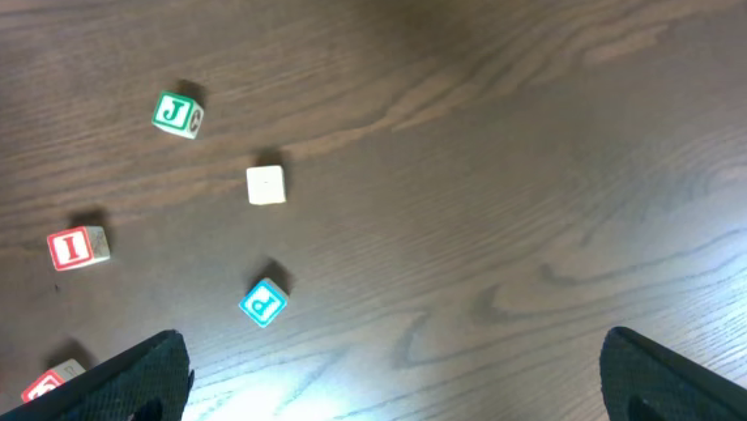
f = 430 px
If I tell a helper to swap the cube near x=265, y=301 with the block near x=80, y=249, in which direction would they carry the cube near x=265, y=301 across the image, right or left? left
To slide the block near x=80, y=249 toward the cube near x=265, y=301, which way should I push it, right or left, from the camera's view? right
